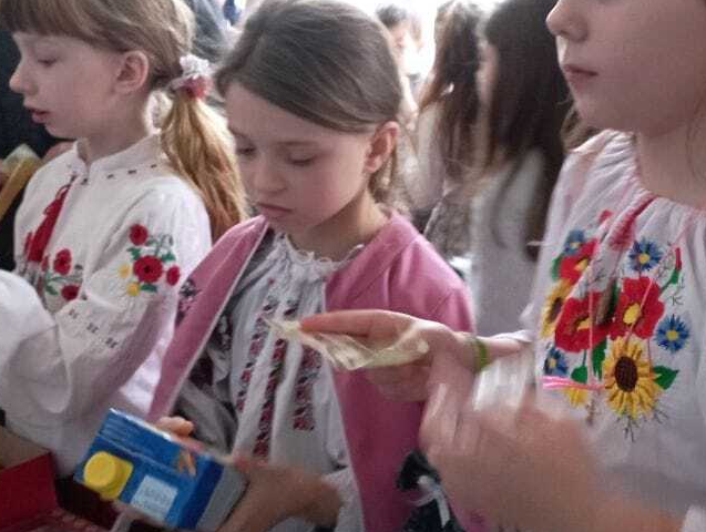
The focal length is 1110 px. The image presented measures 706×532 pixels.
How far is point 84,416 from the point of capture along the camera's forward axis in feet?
5.19

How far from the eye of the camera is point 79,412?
1556 millimetres

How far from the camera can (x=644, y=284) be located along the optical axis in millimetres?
920

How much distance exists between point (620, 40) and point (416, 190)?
3.86ft

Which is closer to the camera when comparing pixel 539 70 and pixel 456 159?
pixel 539 70

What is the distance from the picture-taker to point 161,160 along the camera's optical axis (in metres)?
1.63

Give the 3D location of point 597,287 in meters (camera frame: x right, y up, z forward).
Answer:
(0.22, -0.02, 0.98)

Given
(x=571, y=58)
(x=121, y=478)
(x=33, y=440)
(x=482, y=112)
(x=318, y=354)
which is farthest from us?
(x=482, y=112)

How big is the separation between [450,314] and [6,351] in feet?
1.89

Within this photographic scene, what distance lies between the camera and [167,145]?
1.62 metres

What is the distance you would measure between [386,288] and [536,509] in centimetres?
58

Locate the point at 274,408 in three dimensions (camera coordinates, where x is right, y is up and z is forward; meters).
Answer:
(-0.10, -0.18, 1.37)

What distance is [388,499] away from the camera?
1.26 metres

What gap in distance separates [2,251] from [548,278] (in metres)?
1.08

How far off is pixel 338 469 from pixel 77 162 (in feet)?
2.24

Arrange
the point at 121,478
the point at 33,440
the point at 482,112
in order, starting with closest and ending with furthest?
1. the point at 121,478
2. the point at 33,440
3. the point at 482,112

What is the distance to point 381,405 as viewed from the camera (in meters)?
1.26

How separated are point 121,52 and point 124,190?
0.68 feet

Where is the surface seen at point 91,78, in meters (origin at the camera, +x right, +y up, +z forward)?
(-0.37, 0.27, 1.60)

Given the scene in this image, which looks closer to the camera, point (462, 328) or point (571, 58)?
point (571, 58)

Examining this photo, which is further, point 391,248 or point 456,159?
point 456,159

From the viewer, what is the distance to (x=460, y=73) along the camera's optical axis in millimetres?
2382

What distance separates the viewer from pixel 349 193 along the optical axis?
4.47 ft
